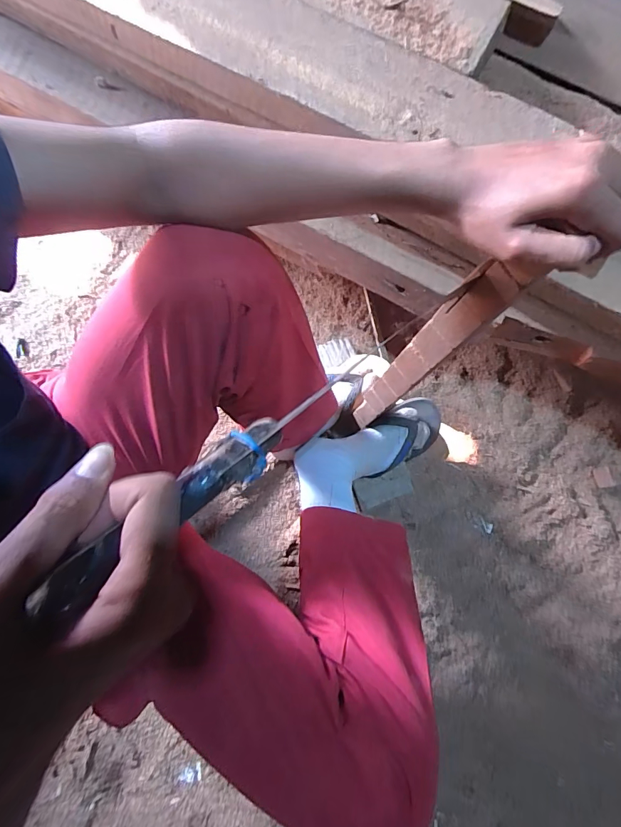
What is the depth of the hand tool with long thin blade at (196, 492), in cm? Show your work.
Edges: (34, 624), (356, 362)
Actual size ≈ 22.2 cm
Size in the image = √((356 − 34)² + (624 − 362)²) = 415 px
Focal length ≈ 400 px
Depth = focal length × actual size / size in the image = 400 × 22.2 / 415 = 21.4 cm
